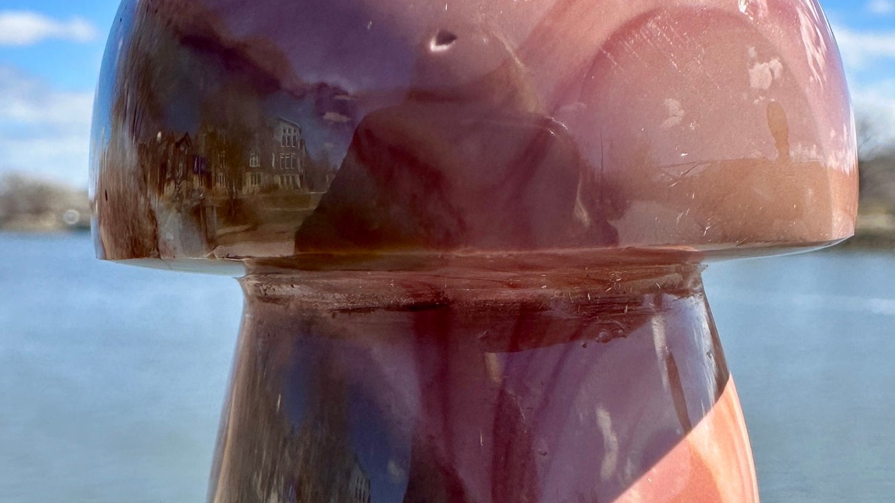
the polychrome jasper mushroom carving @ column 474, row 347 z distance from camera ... 15cm
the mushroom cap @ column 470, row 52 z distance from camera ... 14cm
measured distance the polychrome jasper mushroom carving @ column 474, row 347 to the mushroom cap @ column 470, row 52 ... 3cm
